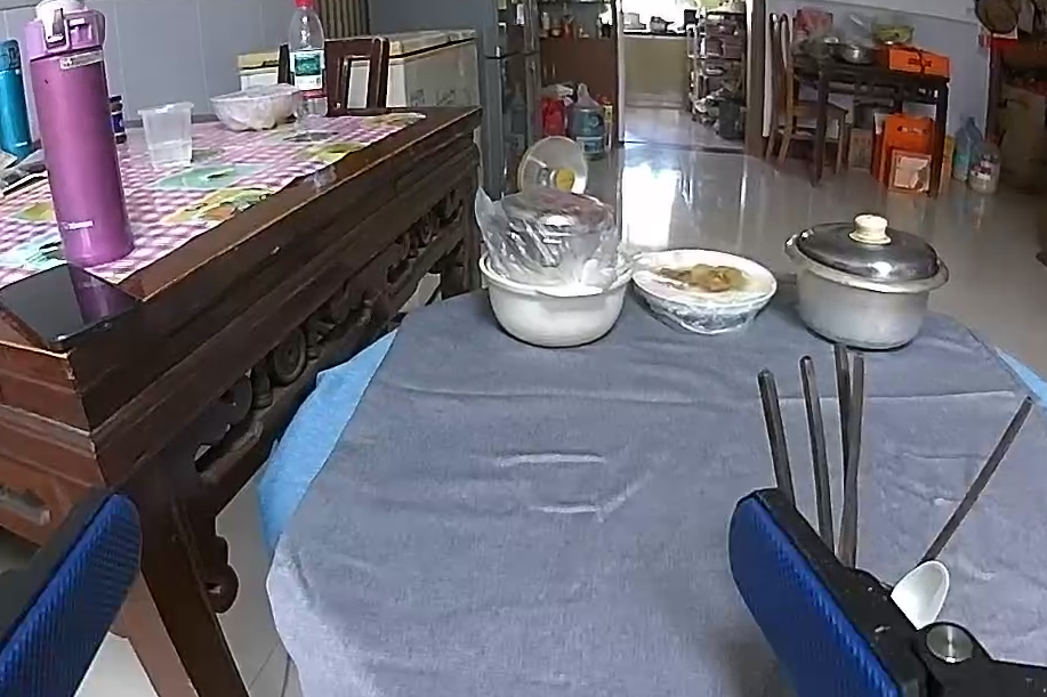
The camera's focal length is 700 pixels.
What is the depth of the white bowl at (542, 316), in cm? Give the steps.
Real size: about 15.0 cm
Opposite edges: (489, 301), (620, 309)
Size in pixels = sqrt((620 - 489)^2 + (309 - 301)^2) = 131 px
Distance = focal length * real size / size in pixels = 700 * 15.0 / 131 = 80.2 cm
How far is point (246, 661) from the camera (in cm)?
100.8
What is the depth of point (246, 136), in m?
1.070
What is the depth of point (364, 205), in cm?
80.0
